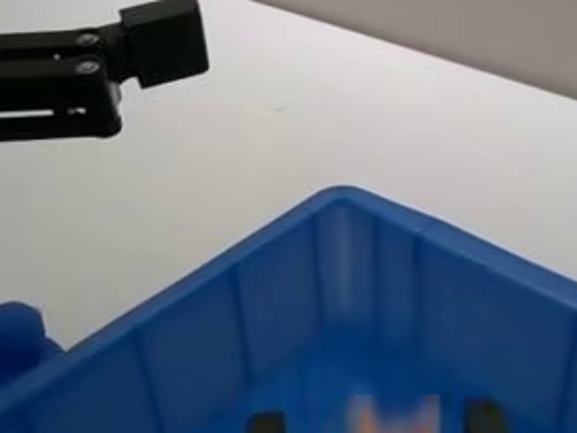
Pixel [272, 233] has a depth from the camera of 33.1 centimetres.
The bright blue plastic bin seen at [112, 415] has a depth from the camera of 29.8 centimetres.
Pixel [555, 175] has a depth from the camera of 48.0 centimetres.
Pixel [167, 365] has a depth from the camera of 30.9 centimetres.
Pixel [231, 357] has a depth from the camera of 33.4 centimetres.
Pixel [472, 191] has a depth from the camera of 47.5 centimetres.
